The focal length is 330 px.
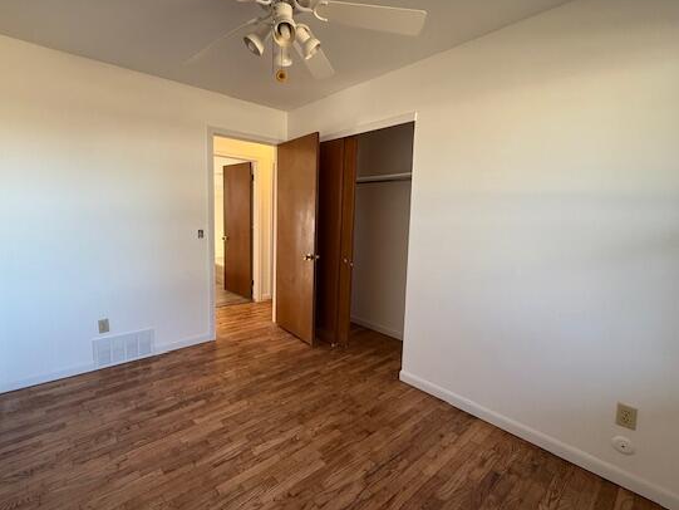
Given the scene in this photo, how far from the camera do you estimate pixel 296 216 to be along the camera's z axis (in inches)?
129

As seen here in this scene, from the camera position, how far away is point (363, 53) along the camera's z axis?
7.38 feet

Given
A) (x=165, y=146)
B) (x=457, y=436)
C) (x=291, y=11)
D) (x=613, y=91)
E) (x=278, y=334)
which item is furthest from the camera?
(x=278, y=334)

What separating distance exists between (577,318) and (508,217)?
0.65 meters

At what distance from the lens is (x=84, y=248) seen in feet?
8.01

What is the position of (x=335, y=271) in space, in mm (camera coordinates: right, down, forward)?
(-51, 167, 3270)

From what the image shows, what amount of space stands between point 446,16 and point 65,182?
2805mm

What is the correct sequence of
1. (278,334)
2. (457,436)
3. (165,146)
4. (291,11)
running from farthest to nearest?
(278,334), (165,146), (457,436), (291,11)

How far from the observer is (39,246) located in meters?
2.24

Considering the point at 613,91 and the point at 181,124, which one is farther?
the point at 181,124

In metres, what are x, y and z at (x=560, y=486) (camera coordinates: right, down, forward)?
(1.11, 1.17, 1.74)

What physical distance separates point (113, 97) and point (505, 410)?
3.63 meters

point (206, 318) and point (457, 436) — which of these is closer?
point (457, 436)

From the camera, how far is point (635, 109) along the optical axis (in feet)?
5.30

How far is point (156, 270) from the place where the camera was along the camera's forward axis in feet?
9.31

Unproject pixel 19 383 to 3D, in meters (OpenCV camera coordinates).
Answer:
(-2.35, 0.94, 2.25)

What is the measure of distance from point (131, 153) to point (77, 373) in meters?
1.83

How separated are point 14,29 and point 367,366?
3468 millimetres

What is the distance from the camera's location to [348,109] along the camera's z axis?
9.62 feet

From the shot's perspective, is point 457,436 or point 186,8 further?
point 457,436

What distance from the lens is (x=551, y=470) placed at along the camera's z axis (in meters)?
1.84

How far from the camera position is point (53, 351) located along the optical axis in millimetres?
2380

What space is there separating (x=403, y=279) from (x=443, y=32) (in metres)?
2.21
